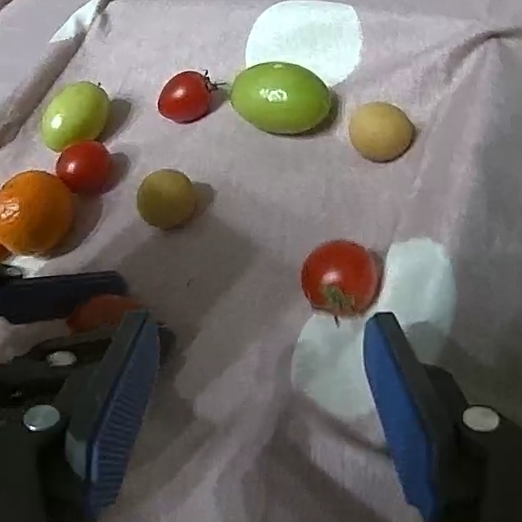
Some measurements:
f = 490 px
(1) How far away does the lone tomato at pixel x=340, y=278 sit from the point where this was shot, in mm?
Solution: 166 millimetres
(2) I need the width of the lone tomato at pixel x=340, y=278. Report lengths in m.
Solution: 0.029 metres
